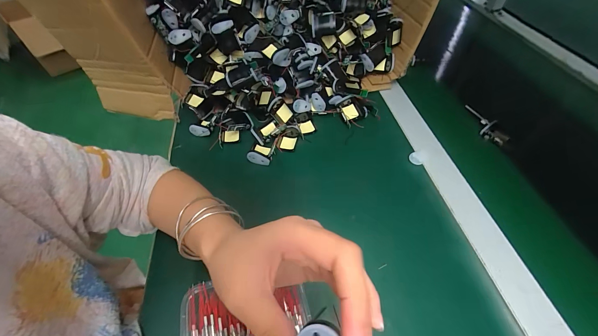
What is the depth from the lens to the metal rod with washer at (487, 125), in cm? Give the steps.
Opposite edges: (464, 105), (509, 139)
Real size parallel to the image plane ~ 10.2 cm
Apparent size = sqrt((509 - 464)**2 + (139 - 105)**2) = 56 px
Focal length ~ 260 px
Depth = focal length * real size / apparent size = 260 * 10.2 / 56 = 47.4 cm
